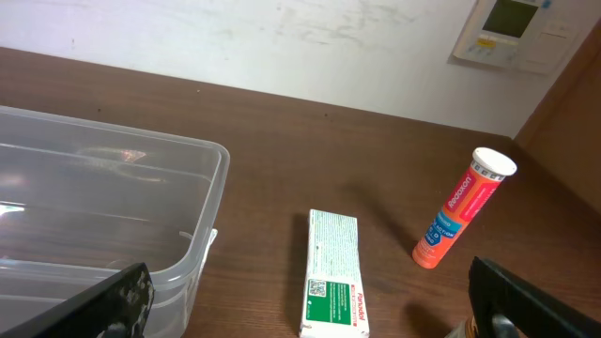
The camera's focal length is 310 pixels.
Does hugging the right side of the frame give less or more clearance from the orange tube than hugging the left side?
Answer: less
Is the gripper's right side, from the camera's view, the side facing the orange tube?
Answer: yes
